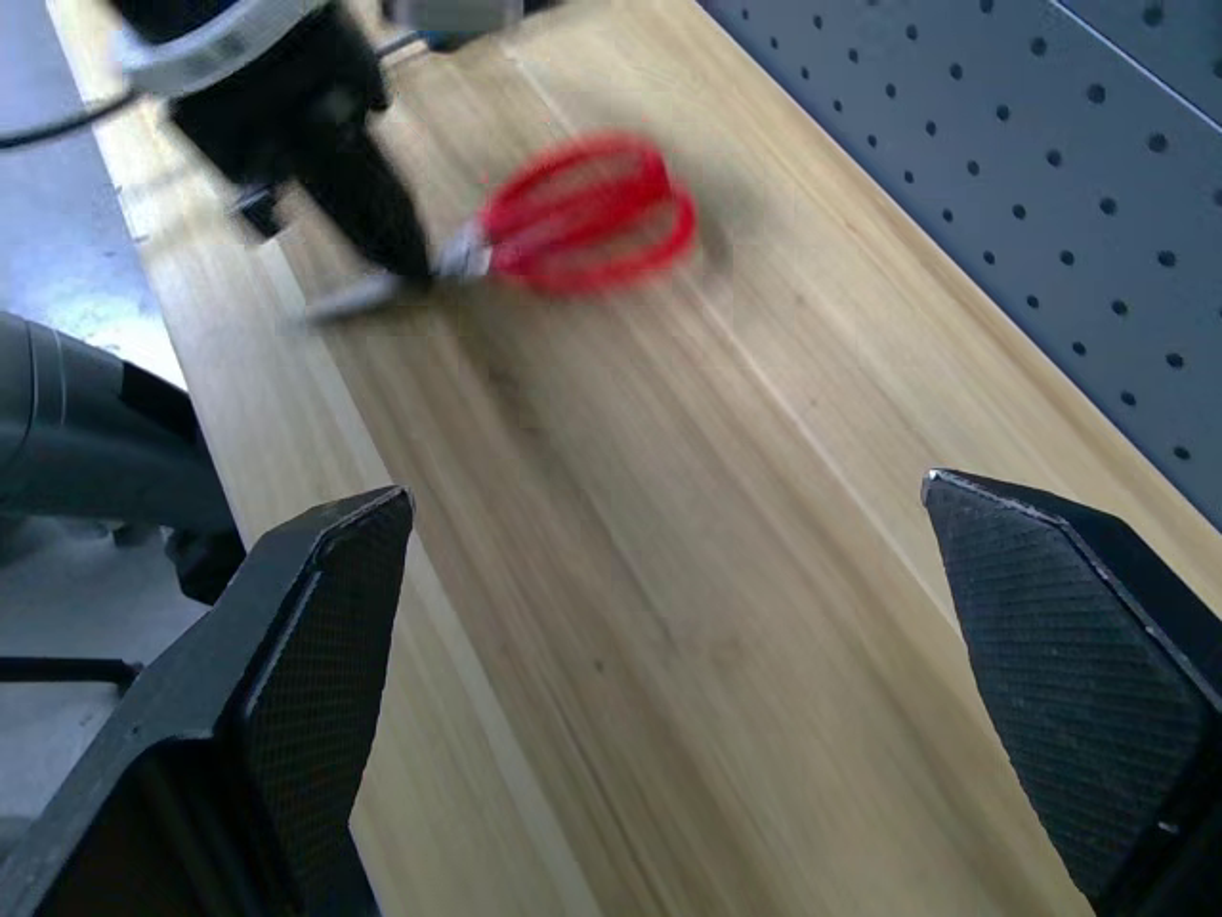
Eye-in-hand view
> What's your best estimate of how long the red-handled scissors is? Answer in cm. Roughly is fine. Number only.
11
